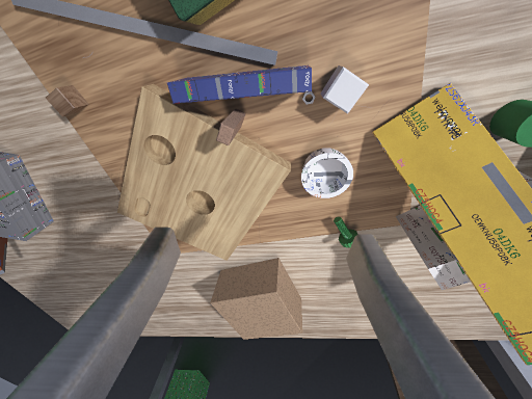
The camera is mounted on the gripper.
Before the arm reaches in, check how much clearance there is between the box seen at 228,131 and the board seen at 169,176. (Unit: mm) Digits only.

5

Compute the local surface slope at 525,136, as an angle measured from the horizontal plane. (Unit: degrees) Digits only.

0

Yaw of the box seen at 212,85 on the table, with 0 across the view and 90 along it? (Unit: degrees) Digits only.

5

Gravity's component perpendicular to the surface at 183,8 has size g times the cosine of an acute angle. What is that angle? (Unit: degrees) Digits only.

0

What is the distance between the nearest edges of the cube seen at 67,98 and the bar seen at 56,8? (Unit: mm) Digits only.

54

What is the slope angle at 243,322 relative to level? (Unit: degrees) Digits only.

0

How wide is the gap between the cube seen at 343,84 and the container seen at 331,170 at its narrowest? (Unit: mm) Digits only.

35

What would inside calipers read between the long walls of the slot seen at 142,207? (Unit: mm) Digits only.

17

